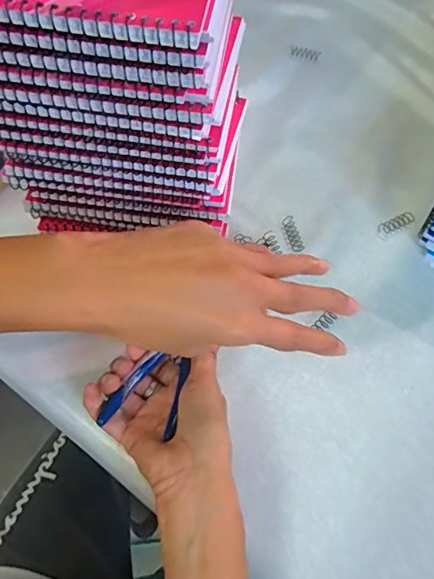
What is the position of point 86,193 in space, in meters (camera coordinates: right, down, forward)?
(-0.084, -0.062, 0.301)

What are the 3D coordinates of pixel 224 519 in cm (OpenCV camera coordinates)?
(0.4, 14.0, 30.1)

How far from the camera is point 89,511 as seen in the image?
561 mm

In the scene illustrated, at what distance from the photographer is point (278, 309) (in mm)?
264

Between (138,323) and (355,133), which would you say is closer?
(138,323)

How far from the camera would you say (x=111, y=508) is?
57.3cm

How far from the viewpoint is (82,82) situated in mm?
215

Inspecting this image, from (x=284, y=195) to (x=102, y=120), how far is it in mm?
290

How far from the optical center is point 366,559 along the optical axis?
1.143 ft

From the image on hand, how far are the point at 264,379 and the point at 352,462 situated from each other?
3.59 inches

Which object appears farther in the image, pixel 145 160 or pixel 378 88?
pixel 378 88

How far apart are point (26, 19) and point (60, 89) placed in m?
0.039

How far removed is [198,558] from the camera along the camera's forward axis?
0.962ft

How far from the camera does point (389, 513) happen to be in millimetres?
363

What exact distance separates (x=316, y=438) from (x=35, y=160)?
0.956 ft

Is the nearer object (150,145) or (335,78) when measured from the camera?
(150,145)

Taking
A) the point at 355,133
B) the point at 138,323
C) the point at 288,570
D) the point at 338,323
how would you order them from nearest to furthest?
the point at 138,323 → the point at 288,570 → the point at 338,323 → the point at 355,133

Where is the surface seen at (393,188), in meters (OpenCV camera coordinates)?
(0.189, -0.110, 0.507)

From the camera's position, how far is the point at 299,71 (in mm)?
593

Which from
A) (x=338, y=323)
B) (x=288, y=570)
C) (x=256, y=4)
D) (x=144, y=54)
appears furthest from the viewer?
(x=256, y=4)

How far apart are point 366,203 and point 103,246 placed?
1.126 ft

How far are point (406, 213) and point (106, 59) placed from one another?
0.377 meters

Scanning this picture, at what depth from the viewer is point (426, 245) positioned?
46.5cm
